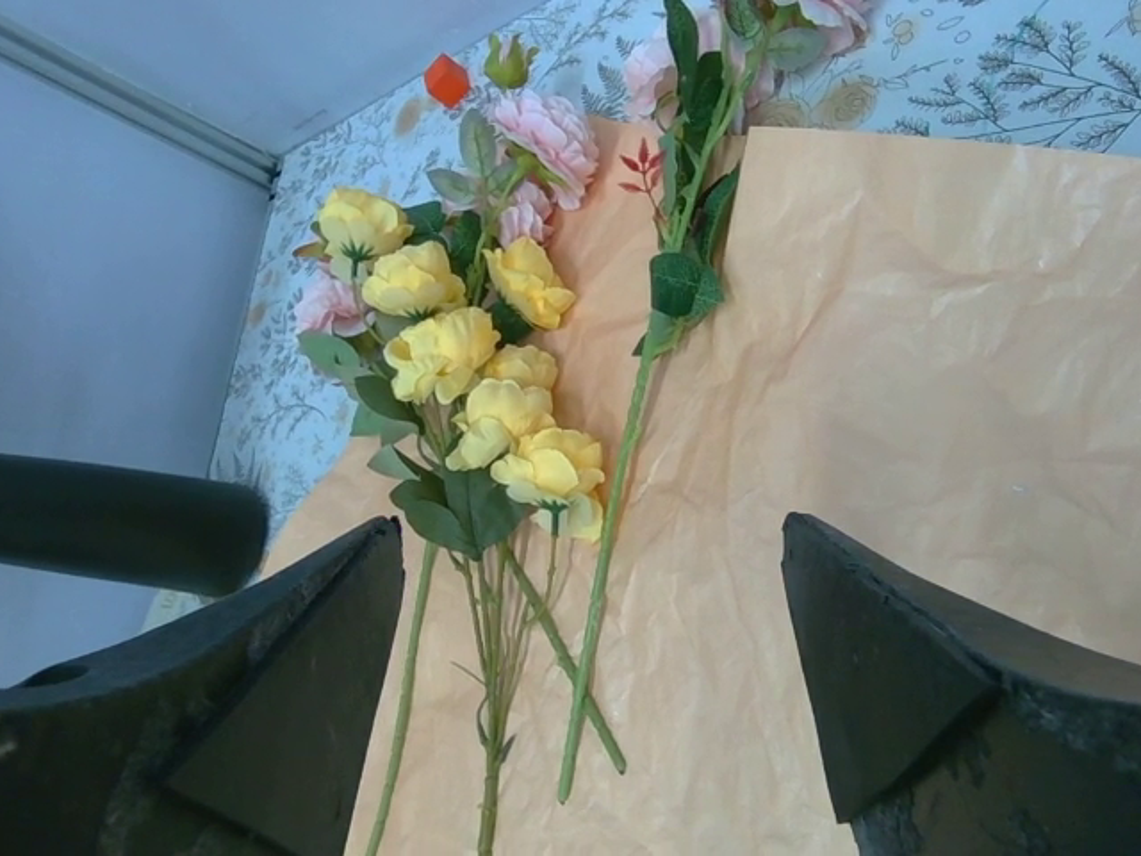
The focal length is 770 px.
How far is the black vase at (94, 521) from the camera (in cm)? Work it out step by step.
Real size ≈ 8.3 cm
Endpoints: (86, 577), (103, 465)
Apparent size = √((103 - 86)² + (577 - 465)²) = 113 px
Distance from the camera = focal length × real size / apparent size = 770 × 8.3 / 113 = 56.6 cm
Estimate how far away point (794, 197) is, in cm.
34.0
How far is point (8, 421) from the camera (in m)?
0.712
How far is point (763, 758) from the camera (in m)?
0.319
